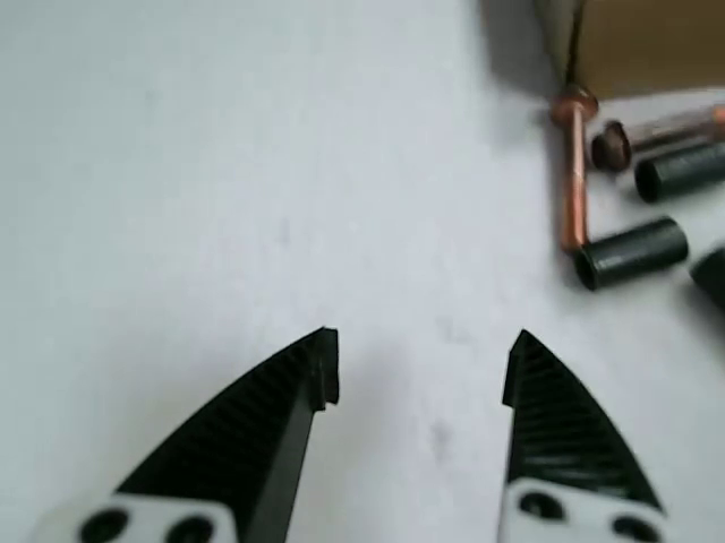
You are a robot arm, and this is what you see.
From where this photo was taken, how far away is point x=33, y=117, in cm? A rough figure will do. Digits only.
32

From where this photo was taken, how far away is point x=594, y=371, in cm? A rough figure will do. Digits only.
18

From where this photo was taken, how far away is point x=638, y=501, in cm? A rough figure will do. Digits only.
8

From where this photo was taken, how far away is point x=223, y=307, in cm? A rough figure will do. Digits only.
22

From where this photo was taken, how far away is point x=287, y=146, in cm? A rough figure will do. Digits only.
26

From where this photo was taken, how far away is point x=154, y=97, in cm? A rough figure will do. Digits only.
31

